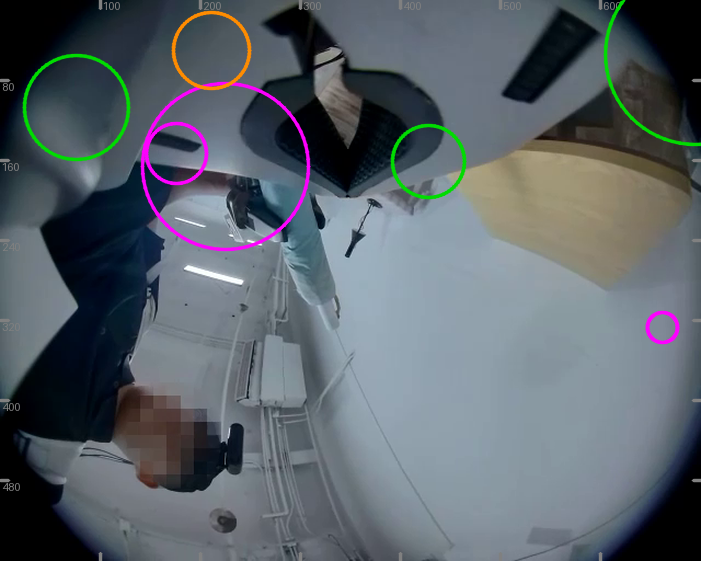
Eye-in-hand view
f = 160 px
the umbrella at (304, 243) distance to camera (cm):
22.0
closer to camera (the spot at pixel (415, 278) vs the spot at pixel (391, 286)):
spot at pixel (415, 278)
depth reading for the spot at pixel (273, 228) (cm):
19.2
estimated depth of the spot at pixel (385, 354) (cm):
112.8
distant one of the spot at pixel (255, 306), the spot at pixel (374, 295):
spot at pixel (255, 306)
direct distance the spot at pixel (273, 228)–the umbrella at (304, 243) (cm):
4.5
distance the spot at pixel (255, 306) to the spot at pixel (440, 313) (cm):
415.2
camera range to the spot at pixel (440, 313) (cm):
85.5
